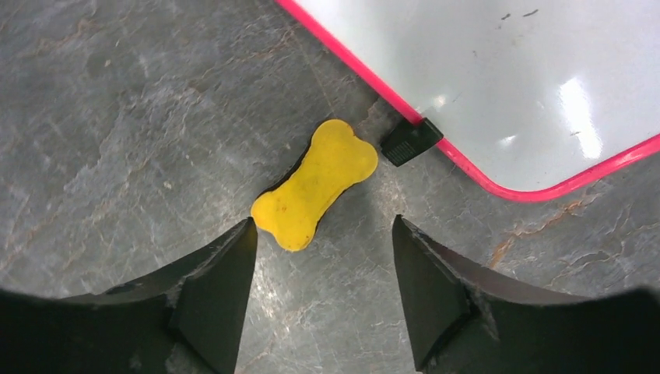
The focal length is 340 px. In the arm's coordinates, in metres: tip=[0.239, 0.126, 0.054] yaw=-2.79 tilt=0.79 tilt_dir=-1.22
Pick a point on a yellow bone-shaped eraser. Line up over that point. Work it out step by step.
Yellow bone-shaped eraser: at (340, 159)
Going straight down, the gripper lands at: (325, 213)
Error right in the image ≈ 0.008 m
Error up in the image ≈ 0.029 m
Image right, in the arm's axes = (cos(yaw), sin(yaw)) = (cos(-2.79), sin(-2.79)) = (-0.939, -0.344)
Image up, in the arm's axes = (-sin(yaw), cos(yaw)) = (0.344, -0.939)
Move = error right * image right + error up * image up = 0.008 * (-0.939, -0.344) + 0.029 * (0.344, -0.939) = (0.002, -0.030) m
Target = tip + move = (0.239, 0.126) + (0.002, -0.030) = (0.241, 0.096) m
Length of the move = sqrt(0.002^2 + (-0.030)^2) = 0.030 m
Lined up before the move (within 0.02 m)? 0.030 >= 0.02, so no
